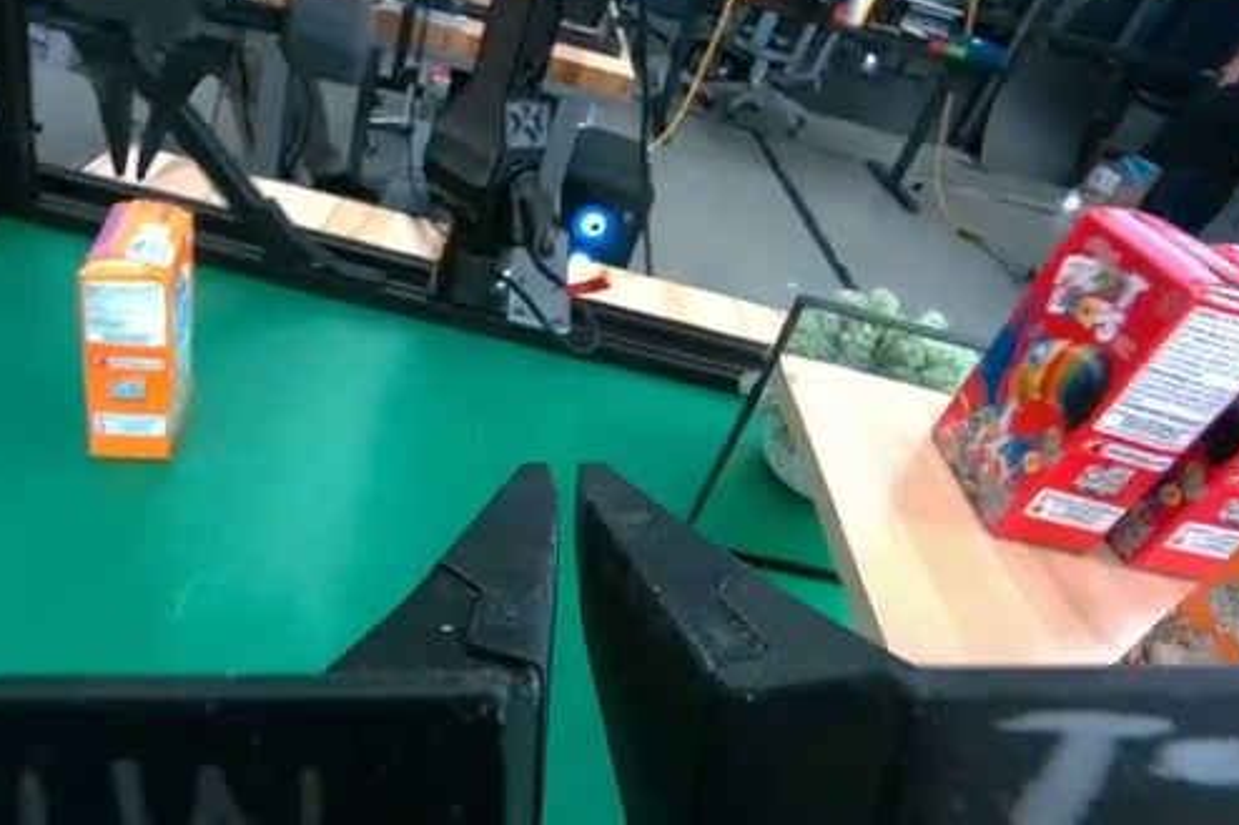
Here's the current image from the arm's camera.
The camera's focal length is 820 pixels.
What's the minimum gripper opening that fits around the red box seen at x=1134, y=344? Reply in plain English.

The red box seen at x=1134, y=344 is approximately 0.081 metres in width.

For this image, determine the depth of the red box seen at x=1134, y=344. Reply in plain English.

In this image, the depth of the red box seen at x=1134, y=344 is roughly 0.290 metres.

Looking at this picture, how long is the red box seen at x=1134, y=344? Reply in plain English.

Along its longest axis, the red box seen at x=1134, y=344 measures 0.128 metres.

